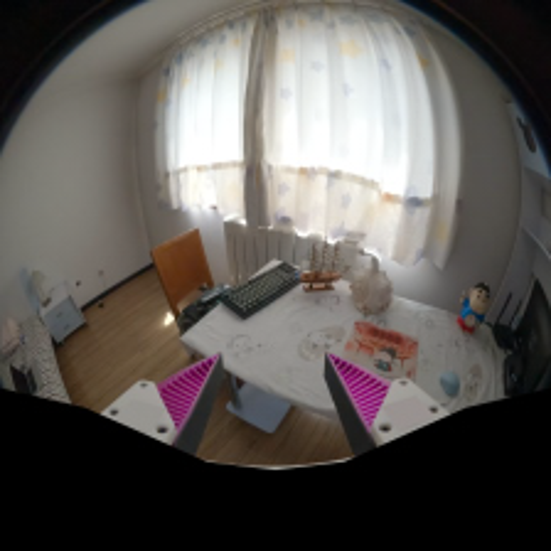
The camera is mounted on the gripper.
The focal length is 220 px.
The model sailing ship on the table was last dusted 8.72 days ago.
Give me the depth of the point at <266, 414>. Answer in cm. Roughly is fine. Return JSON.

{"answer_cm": 97}

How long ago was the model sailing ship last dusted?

8.72 days ago

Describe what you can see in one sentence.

A bright room with a curtained window, where a table with a white cover holds a keyboard, a model sailing ship, a cartoon figurine and a few other items, with a wooden-backed chair beside it.

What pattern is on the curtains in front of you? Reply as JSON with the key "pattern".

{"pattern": "stars"}

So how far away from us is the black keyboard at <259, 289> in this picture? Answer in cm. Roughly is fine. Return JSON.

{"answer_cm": 82}

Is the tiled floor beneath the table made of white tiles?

No, the floor is brown and looks like wood, not white tiles.

